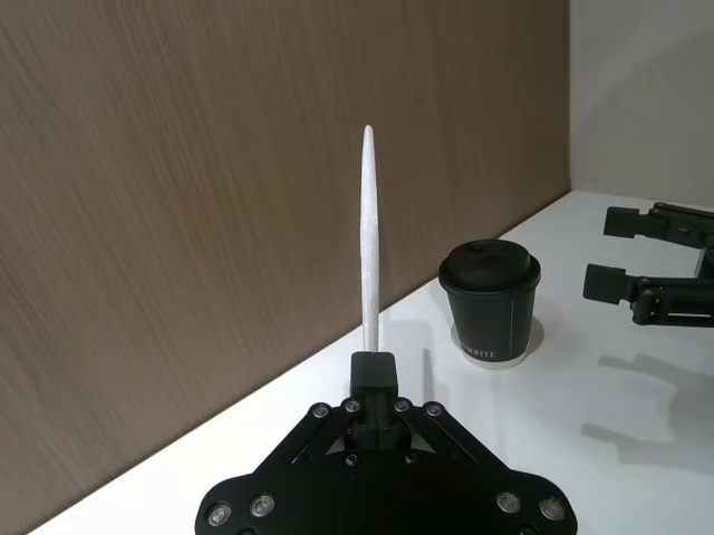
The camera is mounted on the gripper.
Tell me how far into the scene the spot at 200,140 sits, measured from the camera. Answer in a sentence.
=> It's about 370 millimetres away.
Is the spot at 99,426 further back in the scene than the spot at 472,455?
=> Yes.
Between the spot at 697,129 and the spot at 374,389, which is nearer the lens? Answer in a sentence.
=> The spot at 374,389 is closer.
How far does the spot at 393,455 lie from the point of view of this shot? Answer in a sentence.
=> The camera is 125 millimetres from the spot at 393,455.
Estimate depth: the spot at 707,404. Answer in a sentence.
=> The camera is 343 millimetres from the spot at 707,404.
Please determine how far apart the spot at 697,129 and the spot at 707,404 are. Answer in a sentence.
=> It comes to 439 millimetres.
